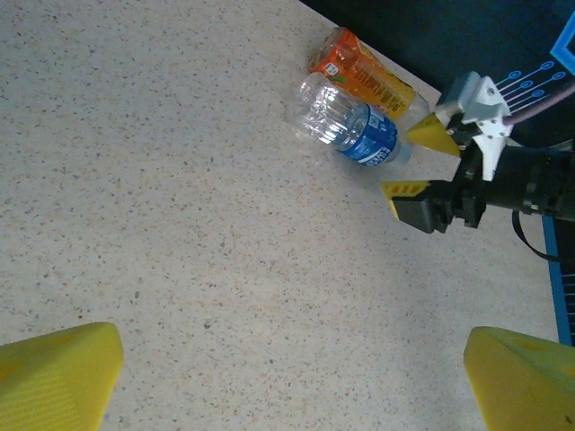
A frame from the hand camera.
Question: If the gripper needs to reach the orange label @ [354, 69], does it go left or right from the camera's viewpoint? Return JSON.
Answer: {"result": "right"}

Question: After turning this image 90 degrees to the left, is the blue label @ [375, 143] in the bottom or top half? Return JSON.
Answer: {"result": "top"}

